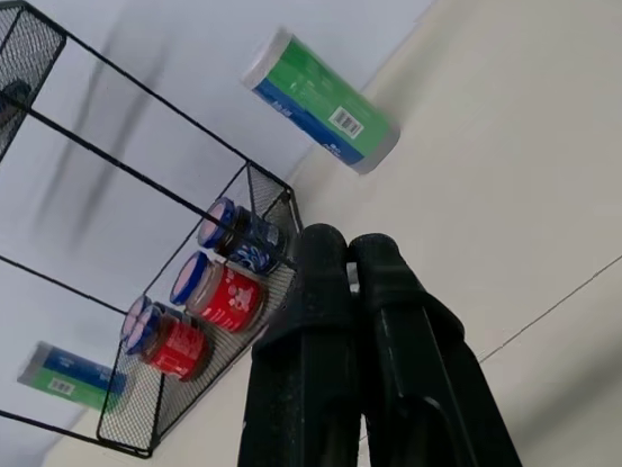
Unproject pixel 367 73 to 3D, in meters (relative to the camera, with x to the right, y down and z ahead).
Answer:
(0.067, -0.193, 0.535)

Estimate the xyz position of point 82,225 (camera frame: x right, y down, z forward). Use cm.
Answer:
(-31.3, -1.0, 59.5)

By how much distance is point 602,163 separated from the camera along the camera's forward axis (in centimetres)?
23.5

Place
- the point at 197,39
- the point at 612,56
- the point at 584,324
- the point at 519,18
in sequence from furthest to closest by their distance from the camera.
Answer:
the point at 197,39 > the point at 519,18 > the point at 612,56 > the point at 584,324

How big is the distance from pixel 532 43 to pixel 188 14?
345 millimetres

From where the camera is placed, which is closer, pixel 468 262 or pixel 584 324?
pixel 584 324

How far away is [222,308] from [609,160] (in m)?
0.331

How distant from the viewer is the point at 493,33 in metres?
0.379

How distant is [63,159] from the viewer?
54.3cm

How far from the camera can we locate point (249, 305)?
441 mm

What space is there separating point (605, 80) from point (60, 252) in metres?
0.646

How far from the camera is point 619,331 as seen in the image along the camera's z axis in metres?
0.190

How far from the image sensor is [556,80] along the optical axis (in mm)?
293

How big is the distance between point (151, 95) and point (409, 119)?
0.947ft

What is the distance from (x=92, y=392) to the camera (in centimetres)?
61.4

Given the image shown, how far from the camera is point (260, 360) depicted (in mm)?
68

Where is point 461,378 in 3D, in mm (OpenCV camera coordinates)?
(22, 21, 65)

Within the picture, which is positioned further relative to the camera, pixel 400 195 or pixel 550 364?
pixel 400 195

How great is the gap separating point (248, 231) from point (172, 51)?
0.745ft

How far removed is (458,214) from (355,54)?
30.0 cm

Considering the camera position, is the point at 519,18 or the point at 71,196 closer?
the point at 519,18

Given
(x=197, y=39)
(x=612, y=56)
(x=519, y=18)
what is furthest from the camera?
(x=197, y=39)

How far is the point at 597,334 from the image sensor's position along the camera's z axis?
0.196 metres
